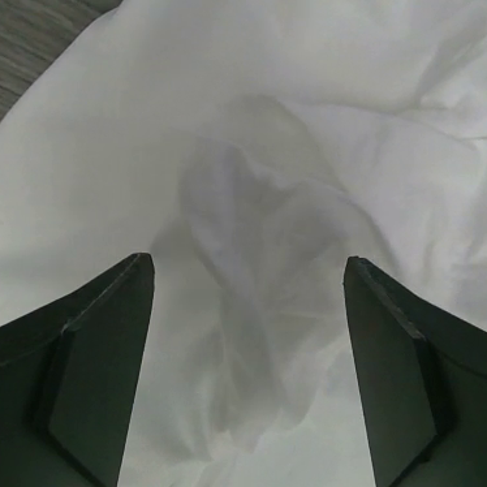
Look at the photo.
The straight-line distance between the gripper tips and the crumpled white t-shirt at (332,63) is 7.6 cm.
